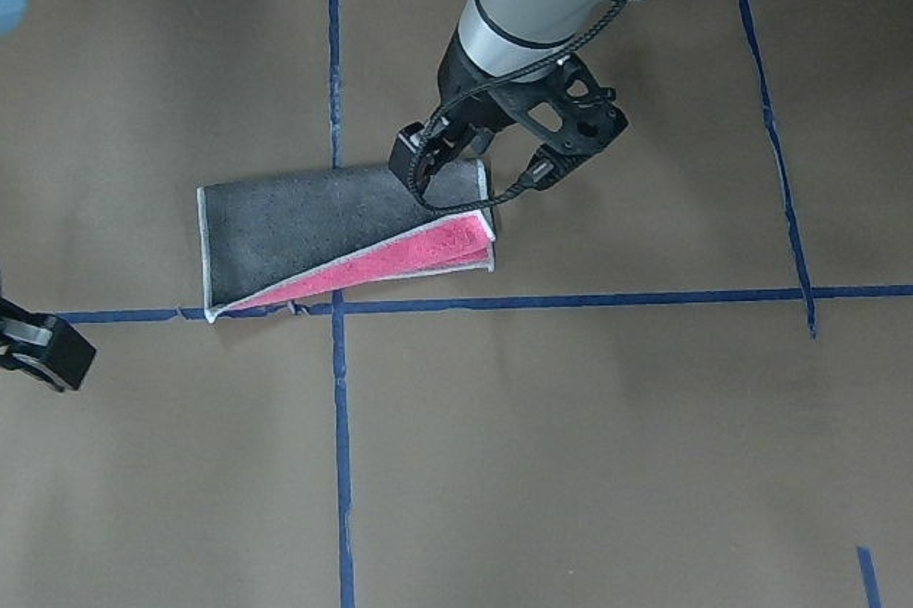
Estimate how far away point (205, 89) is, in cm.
91.5
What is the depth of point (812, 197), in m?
0.894
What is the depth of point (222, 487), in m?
0.775
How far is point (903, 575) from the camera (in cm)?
76.6
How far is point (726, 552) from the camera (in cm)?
76.6
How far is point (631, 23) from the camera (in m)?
0.966
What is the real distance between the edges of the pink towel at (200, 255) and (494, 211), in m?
0.252
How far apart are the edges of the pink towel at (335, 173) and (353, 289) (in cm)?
10.8
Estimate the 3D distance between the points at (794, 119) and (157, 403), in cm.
61.9
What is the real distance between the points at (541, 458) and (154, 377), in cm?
31.6
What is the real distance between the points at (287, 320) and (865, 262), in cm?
50.4
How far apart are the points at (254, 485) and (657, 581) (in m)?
0.314
